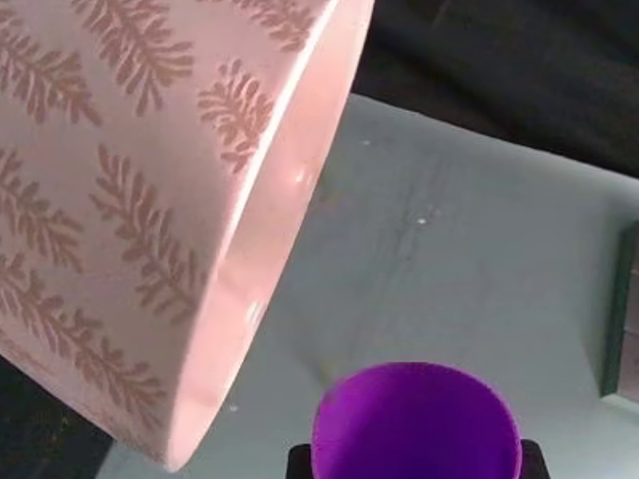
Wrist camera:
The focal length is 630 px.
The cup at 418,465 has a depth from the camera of 17.2 cm.
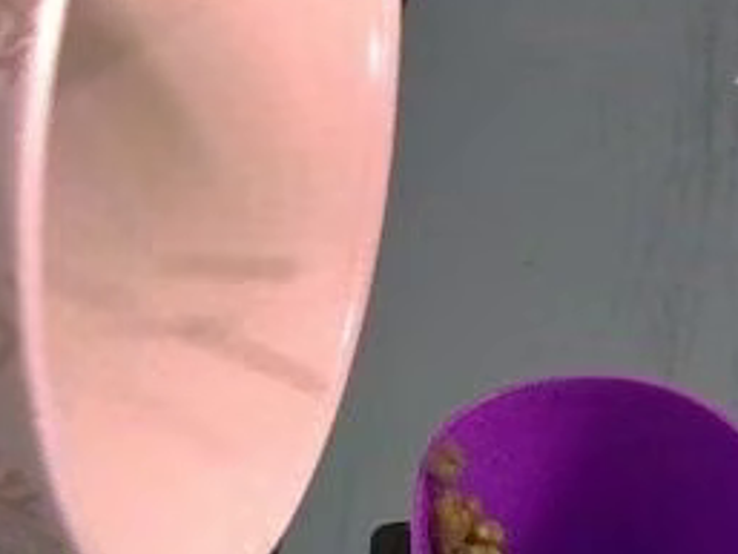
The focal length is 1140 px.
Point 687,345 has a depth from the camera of 74.3 cm.
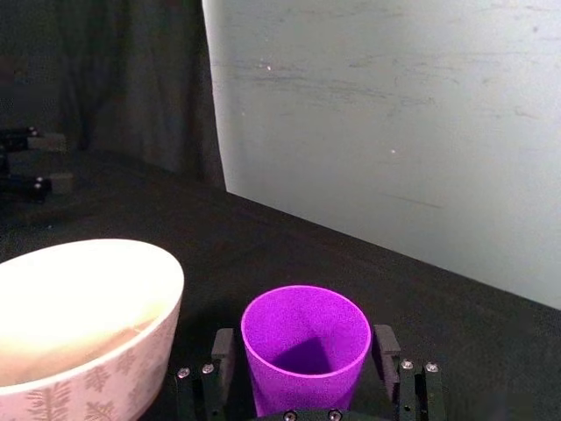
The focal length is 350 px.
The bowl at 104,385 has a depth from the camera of 16.0 cm.
